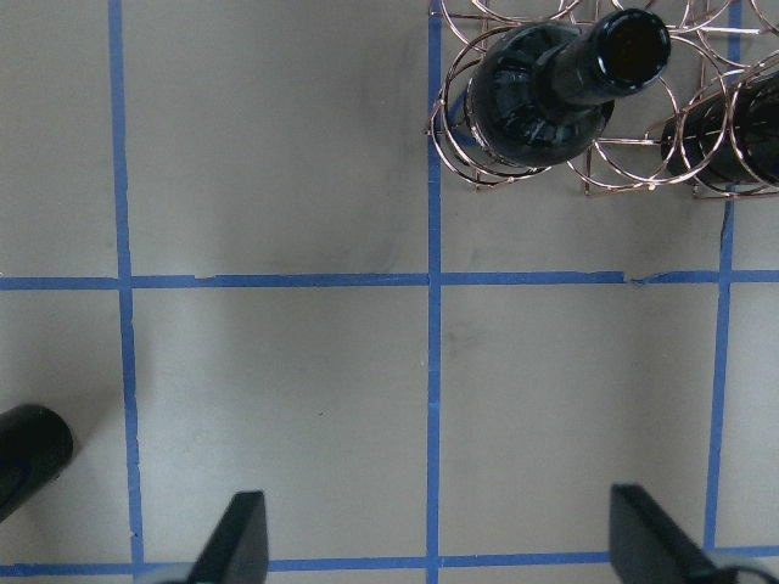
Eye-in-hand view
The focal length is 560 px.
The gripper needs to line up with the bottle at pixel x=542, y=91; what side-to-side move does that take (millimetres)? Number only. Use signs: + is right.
53
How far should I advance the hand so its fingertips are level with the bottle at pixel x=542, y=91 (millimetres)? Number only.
97
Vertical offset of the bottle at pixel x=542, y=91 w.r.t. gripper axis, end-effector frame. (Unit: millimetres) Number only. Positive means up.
137
